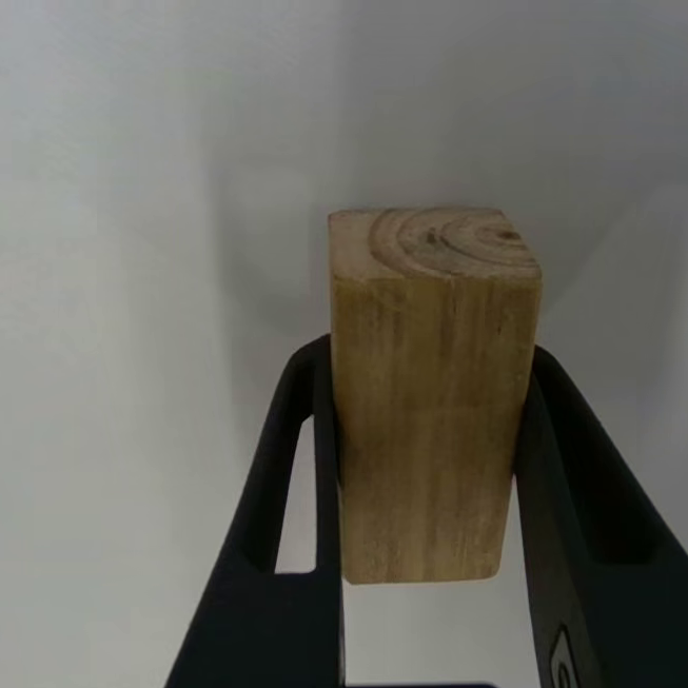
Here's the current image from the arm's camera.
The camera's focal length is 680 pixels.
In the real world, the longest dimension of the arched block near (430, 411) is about 0.064 m.
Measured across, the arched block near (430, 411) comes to 0.028 m.
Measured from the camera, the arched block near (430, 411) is 0.100 m away.
